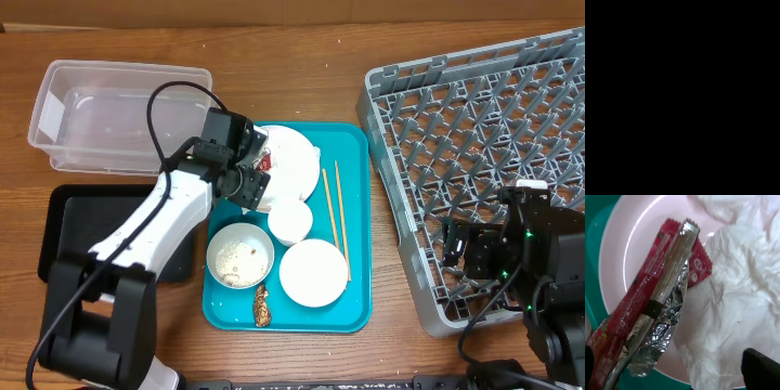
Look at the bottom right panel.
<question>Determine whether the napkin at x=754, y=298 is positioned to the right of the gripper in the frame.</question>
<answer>Yes</answer>
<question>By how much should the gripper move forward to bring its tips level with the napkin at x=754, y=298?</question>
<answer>That'd be 6.2 centimeters.</answer>
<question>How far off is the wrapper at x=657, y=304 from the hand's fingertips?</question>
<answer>3.2 centimeters, roughly.</answer>
